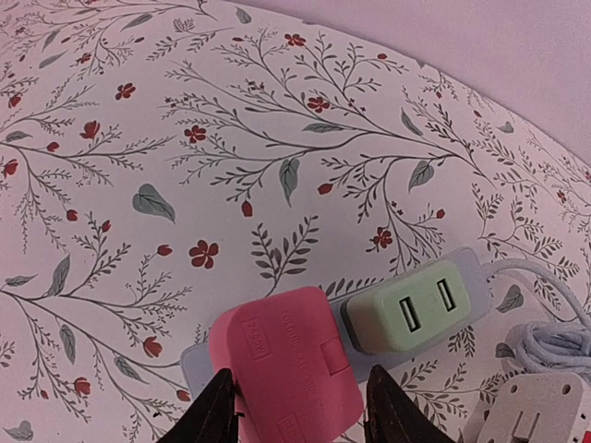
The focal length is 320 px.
Sharing only one half of the picture, right or left, which half would mostly leave out the pale green adapter?
left
Nudging the pale green adapter sideways with fingers on its right side in the camera's view: toward the gripper or away from the gripper?
toward the gripper
In standard image coordinates, where y grows downward, which of the pale green adapter or the white plug has the smaller y value?
the pale green adapter
To push the white plug aside, should the gripper travel along the right or left part of the frame?
right
